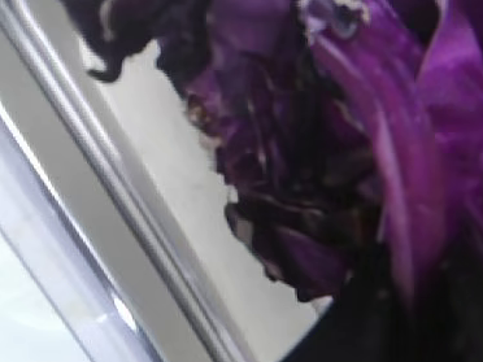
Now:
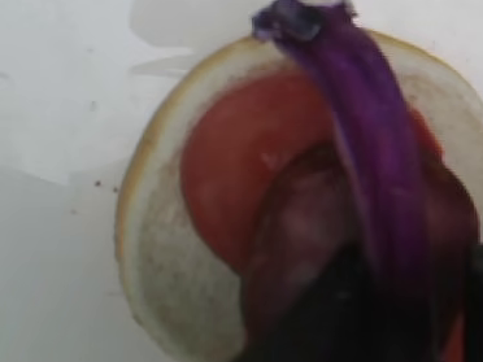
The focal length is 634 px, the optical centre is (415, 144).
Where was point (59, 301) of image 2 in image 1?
out of view
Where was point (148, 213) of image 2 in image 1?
out of view
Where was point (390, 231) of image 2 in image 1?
moved
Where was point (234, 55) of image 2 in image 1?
out of view
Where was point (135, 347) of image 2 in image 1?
out of view
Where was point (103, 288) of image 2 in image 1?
out of view
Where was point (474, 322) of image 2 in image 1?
on the gripper
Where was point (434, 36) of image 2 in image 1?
out of view
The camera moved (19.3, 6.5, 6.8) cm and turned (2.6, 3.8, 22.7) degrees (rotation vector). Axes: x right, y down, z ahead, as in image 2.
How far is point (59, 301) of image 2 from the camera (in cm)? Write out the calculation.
Same point in image 1: out of view, so can't triangulate
Depth ≈ 15.0 cm
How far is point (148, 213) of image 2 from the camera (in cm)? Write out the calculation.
Same point in image 1: out of view, so can't triangulate
Depth ≈ 13.7 cm
